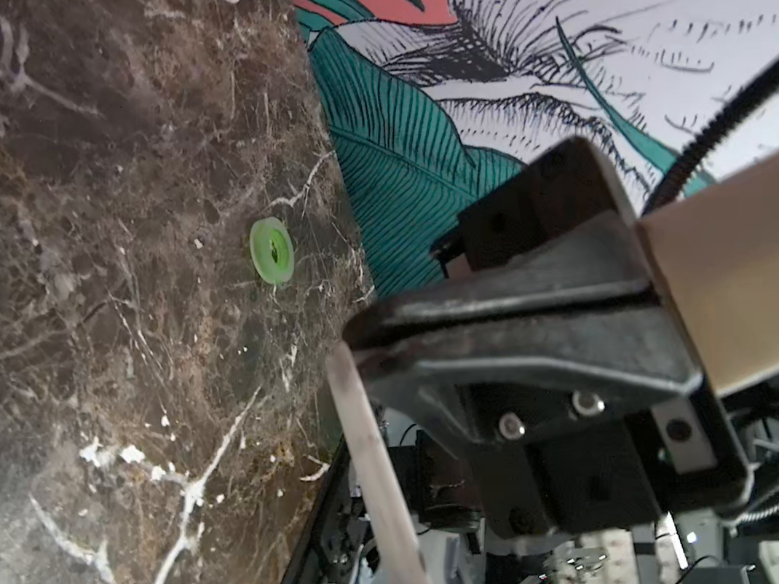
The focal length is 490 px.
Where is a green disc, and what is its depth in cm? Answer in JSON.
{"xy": [271, 242], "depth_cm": 41.1}
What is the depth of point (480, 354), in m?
0.091
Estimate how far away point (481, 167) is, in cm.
62.6
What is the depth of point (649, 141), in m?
0.565
